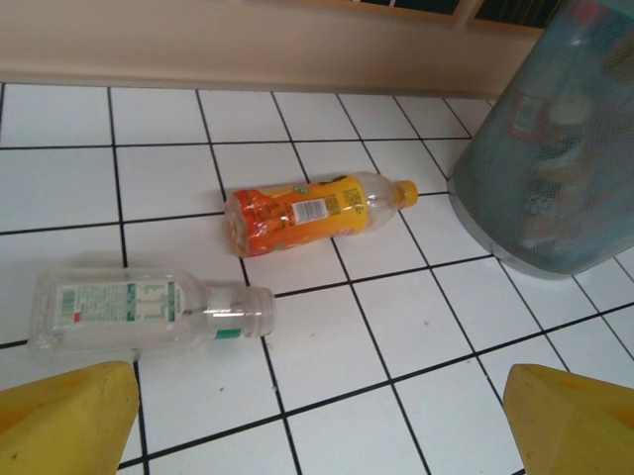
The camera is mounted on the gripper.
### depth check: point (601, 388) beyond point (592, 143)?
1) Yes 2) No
2

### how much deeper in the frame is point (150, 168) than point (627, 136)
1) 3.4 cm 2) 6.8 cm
2

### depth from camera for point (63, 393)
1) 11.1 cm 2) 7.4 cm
2

